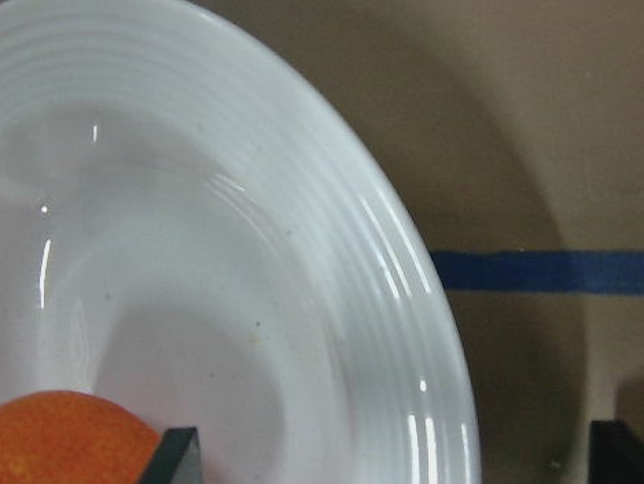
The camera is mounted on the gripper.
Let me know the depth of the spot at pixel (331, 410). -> About 0.165m
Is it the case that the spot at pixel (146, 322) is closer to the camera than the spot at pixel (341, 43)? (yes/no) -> No
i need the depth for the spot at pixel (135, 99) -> About 0.163m
